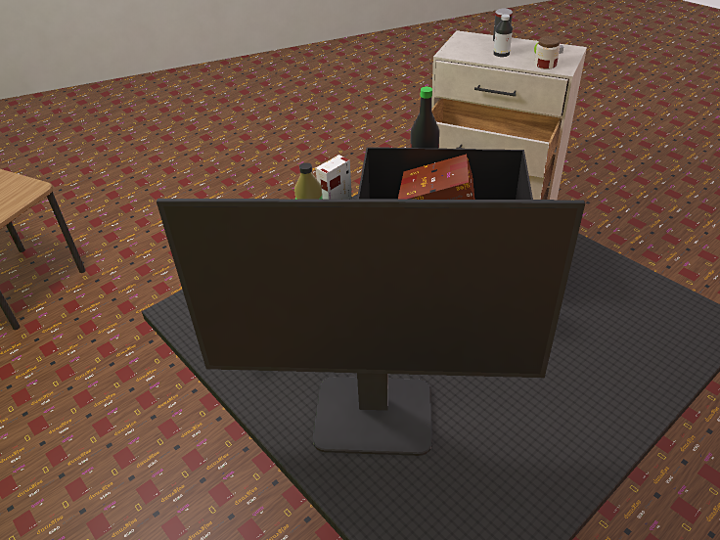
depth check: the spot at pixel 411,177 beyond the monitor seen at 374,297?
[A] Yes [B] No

A

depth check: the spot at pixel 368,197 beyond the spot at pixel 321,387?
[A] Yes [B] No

A

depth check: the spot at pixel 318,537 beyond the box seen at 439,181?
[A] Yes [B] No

A

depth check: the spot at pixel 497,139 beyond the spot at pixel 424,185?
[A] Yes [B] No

A

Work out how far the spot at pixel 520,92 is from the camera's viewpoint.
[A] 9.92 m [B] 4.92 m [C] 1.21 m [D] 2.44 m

D

